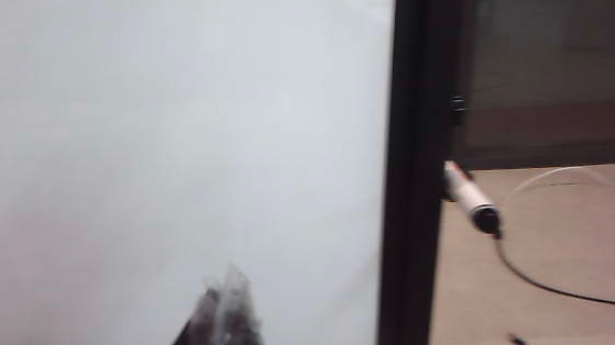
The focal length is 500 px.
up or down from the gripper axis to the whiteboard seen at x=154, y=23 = down
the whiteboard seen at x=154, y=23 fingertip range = 0.230 m
